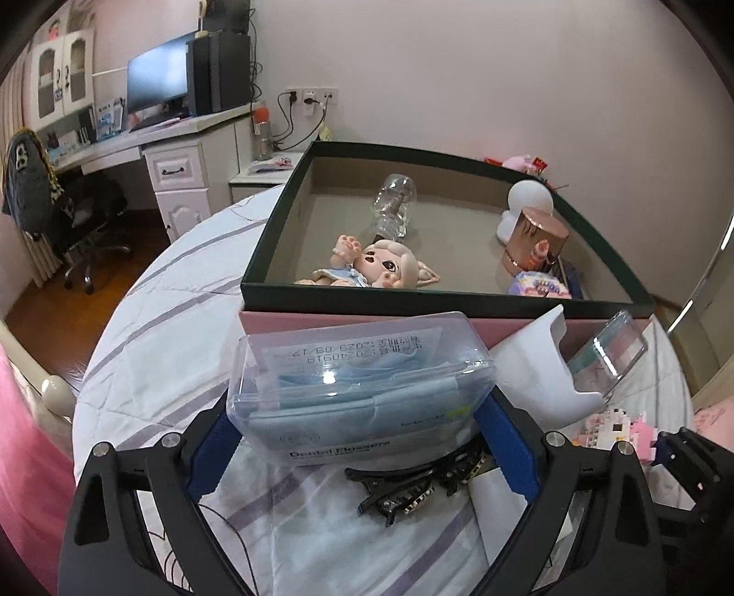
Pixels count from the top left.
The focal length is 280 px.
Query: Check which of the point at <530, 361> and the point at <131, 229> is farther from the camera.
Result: The point at <131, 229>
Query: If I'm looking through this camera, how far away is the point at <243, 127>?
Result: 98.1 centimetres
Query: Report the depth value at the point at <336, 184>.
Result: 29.6 centimetres
